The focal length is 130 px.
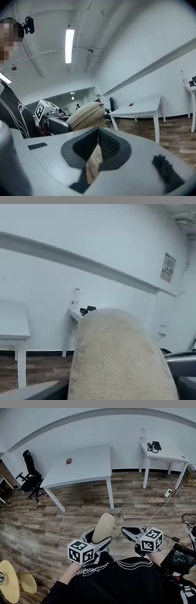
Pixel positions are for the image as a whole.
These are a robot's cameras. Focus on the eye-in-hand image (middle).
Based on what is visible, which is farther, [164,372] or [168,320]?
[168,320]

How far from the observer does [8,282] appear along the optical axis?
4.937ft

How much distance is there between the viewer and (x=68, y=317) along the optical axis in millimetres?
1906

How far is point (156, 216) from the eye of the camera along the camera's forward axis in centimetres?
215.8

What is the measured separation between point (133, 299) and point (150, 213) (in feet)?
5.27

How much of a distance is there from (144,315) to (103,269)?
1.27m

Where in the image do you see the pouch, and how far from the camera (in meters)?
(120, 358), 0.077 meters

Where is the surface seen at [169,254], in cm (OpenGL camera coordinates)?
(143.5, 103.4, -248.1)

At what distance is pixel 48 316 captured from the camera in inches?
70.31

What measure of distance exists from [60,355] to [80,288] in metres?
1.05

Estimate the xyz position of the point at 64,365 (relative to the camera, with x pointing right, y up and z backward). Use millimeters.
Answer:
(-484, -856, -1741)

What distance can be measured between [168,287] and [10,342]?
2.85m

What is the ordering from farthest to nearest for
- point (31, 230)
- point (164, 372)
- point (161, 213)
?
point (161, 213), point (31, 230), point (164, 372)

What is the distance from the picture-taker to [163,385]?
0.06 metres

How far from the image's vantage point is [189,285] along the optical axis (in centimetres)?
267.5

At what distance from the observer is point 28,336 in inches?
29.37

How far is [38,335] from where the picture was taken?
5.770 feet

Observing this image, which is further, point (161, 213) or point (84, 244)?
point (161, 213)
